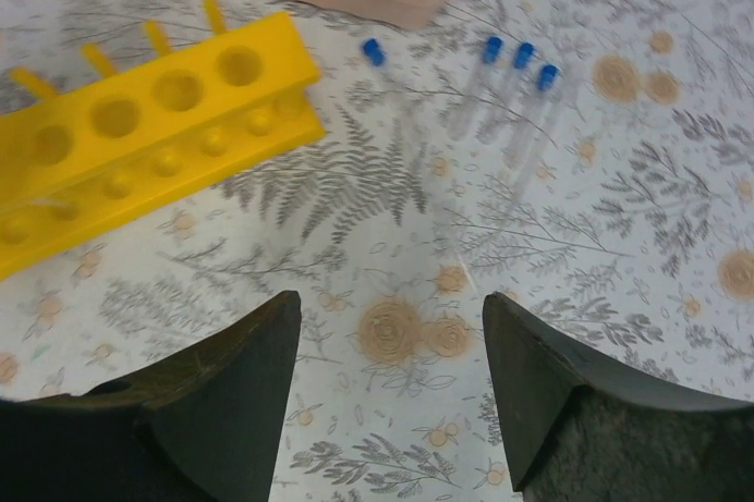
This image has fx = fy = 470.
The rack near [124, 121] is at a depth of 23.0 centimeters.
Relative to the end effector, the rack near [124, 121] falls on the left.
